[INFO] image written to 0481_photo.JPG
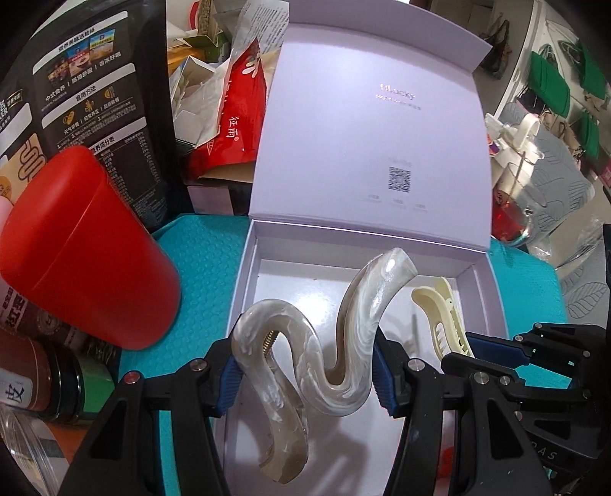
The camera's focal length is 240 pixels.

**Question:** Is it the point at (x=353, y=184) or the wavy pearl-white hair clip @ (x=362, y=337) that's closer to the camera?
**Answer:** The wavy pearl-white hair clip @ (x=362, y=337).

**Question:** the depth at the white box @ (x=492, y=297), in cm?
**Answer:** 16.6 cm.

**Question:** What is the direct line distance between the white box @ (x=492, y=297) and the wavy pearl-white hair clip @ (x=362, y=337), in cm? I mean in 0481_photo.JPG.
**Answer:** 17.2 cm.

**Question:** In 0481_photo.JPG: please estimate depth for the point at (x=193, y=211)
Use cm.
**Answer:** 23.9 cm.

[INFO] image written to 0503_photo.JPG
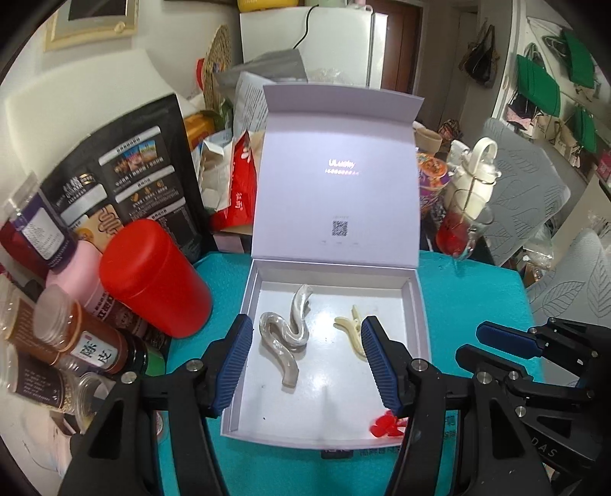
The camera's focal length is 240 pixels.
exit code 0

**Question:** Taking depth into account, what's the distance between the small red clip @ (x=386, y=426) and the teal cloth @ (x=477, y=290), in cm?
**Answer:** 27.8 cm.

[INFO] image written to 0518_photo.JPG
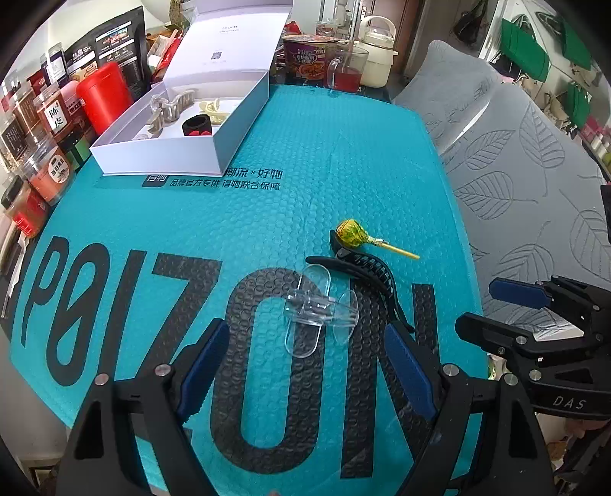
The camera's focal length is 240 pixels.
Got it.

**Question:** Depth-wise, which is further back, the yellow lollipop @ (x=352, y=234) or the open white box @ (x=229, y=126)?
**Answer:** The open white box.

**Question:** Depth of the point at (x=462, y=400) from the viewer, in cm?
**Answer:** 5.3 cm.

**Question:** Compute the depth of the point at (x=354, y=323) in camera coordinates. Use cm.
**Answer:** 18.3 cm.

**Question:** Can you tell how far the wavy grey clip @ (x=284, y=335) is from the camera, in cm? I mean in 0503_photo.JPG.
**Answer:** 26.5 cm.

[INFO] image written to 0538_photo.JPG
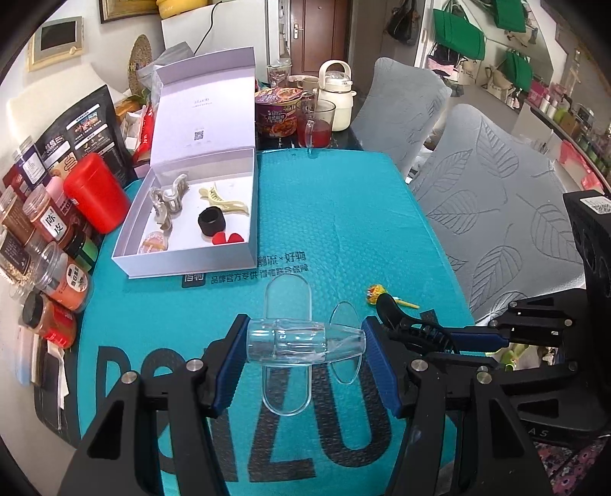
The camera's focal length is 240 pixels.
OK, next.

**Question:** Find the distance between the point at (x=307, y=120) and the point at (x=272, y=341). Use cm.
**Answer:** 45.7 cm.

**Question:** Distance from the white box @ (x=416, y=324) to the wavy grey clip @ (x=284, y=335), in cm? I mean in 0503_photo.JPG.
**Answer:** 16.9 cm.

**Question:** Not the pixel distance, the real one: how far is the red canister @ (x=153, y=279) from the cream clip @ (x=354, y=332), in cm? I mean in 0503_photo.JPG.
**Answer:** 24.7 cm.

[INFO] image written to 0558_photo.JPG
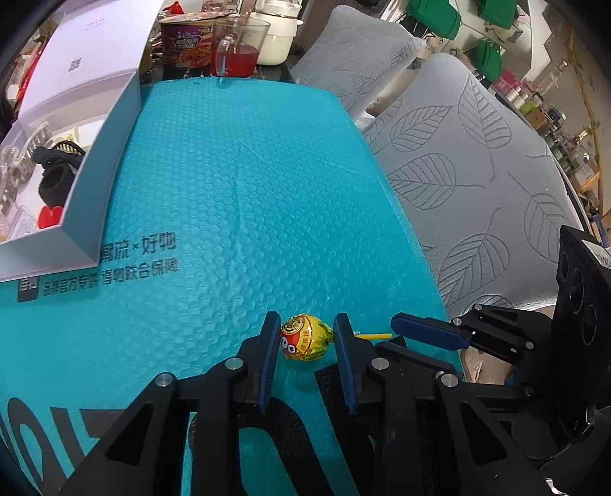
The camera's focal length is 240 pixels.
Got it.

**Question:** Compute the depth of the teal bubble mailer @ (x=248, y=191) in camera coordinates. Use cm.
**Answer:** 19.7 cm.

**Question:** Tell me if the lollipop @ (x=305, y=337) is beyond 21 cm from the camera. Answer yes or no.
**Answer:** No.

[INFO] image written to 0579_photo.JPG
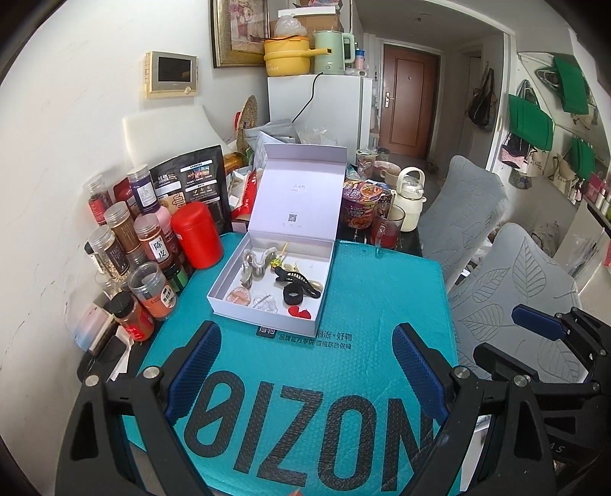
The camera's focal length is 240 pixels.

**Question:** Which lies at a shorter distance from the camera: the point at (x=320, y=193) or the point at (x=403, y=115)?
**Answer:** The point at (x=320, y=193).

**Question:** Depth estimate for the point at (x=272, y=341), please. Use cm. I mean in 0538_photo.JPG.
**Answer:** 10.0 cm.

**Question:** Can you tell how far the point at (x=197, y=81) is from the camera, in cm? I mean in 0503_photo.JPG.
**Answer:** 40.6 cm.

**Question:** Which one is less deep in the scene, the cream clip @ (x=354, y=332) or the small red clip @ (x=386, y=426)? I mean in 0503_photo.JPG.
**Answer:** The small red clip.

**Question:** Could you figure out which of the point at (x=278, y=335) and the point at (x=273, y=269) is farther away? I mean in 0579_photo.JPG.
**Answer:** The point at (x=273, y=269).

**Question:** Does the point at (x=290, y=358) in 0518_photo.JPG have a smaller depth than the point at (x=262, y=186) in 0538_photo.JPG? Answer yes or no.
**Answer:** Yes.

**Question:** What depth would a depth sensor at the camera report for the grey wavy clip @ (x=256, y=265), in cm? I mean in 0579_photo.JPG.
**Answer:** 52.9 cm.

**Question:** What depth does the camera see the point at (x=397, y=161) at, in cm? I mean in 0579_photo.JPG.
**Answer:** 325.4 cm.

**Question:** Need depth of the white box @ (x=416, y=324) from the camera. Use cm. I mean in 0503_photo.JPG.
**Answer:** 27.1 cm.

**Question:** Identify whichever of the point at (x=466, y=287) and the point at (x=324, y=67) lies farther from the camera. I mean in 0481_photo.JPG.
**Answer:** The point at (x=466, y=287).

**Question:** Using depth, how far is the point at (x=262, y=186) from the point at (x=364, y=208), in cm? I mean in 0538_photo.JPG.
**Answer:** 19.1 cm.

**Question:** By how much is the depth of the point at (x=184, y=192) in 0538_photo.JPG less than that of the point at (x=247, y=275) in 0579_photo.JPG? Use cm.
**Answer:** 10.2 cm.

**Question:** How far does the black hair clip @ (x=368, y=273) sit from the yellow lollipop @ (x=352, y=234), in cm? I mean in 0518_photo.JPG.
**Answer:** 3.7 cm.

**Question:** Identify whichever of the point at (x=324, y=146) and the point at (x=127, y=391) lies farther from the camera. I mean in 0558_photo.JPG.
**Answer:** The point at (x=324, y=146).

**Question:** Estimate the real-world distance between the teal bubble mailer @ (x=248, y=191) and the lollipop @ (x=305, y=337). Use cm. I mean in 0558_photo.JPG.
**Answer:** 14.1 cm.

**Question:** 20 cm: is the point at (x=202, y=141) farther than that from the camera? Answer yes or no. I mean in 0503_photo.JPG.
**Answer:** Yes.

